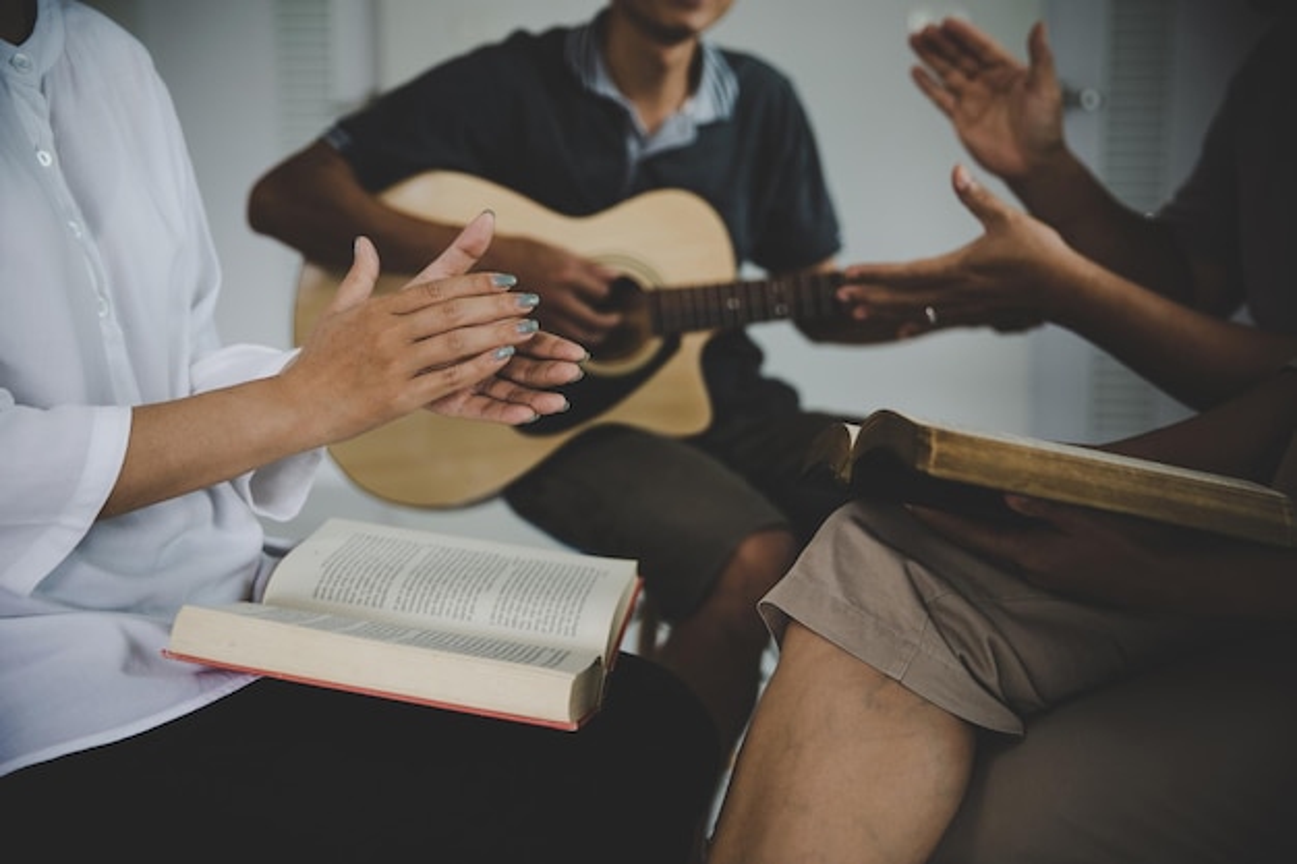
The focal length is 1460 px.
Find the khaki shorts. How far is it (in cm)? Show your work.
Location: (964, 622)
Edge pixels: (786, 577), (1229, 635)
Size in the image = √((1229 − 786)² + (635 − 577)²) = 447 px
True size ≈ 25.1 cm
Distance from the camera = focal length × true size ÷ size in the image = 1460 × 25.1 ÷ 447 = 82.0 cm
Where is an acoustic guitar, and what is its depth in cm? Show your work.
Location: (618, 371)
Edge pixels: (332, 446), (838, 276)
Size in the image = √((838 − 332)² + (446 − 276)²) = 534 px
True size ≈ 52.6 cm
Distance from the camera = focal length × true size ÷ size in the image = 1460 × 52.6 ÷ 534 = 143.8 cm
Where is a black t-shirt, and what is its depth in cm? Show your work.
Location: (597, 168)
Edge pixels: (386, 94), (838, 235)
Size in the image = √((838 − 386)² + (235 − 94)²) = 473 px
True size ≈ 49.5 cm
Distance from the camera = focal length × true size ÷ size in the image = 1460 × 49.5 ÷ 473 = 152.8 cm
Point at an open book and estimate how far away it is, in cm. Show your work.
Location: (427, 624)
Edge pixels: (179, 616), (622, 628)
Size in the image = √((622 − 179)² + (628 − 616)²) = 443 px
True size ≈ 25.2 cm
Distance from the camera = focal length × true size ÷ size in the image = 1460 × 25.2 ÷ 443 = 83.1 cm
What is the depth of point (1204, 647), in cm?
82.8
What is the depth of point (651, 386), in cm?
143.8
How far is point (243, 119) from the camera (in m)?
1.772
